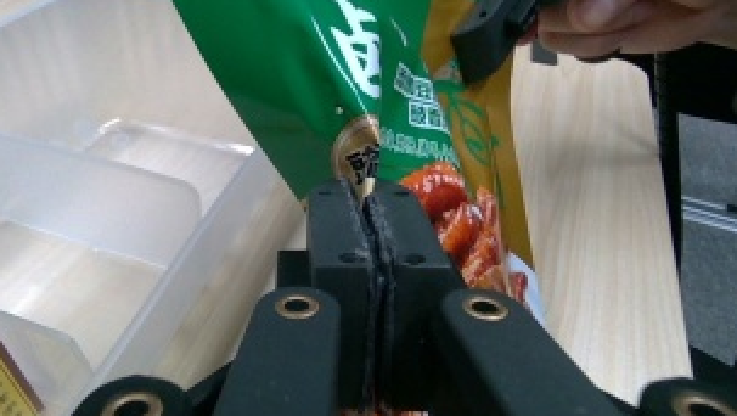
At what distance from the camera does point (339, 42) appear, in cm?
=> 13 cm
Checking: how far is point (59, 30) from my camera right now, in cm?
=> 29 cm
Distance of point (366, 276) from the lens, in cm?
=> 8 cm
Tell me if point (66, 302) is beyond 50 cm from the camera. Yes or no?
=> No
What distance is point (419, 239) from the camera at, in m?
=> 0.08 m
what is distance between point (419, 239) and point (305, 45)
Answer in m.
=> 0.06 m
